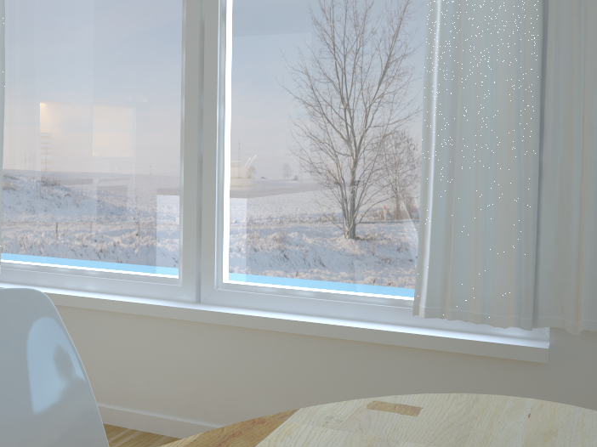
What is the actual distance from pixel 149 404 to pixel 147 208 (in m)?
0.82

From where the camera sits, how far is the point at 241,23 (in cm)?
301

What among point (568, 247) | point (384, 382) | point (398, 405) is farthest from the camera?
point (384, 382)

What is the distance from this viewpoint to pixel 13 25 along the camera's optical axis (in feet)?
11.3

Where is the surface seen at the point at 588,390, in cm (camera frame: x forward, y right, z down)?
(257, 94, 54)

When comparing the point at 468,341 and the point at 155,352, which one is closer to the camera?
the point at 468,341

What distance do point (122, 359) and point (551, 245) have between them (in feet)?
5.92

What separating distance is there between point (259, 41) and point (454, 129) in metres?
0.89

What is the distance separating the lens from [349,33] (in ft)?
9.34

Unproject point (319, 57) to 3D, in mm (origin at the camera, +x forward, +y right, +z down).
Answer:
(2898, 82, -647)

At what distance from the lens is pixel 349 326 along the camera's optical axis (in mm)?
2795

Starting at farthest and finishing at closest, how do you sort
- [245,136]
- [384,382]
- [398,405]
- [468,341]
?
1. [245,136]
2. [384,382]
3. [468,341]
4. [398,405]

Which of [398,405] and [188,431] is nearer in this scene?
[398,405]

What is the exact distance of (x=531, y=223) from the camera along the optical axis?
2463 mm

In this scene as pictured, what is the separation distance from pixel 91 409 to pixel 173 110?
6.03 feet

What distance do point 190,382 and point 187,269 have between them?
456 millimetres

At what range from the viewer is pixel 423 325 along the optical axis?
2807mm

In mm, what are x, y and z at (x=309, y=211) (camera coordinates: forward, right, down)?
(2966, 41, -50)

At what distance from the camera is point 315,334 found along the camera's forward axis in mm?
2845

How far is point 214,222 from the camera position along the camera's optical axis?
3.08m

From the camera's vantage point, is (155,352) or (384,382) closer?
(384,382)

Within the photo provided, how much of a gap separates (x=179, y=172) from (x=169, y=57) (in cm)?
50

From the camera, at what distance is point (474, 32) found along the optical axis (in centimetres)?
251
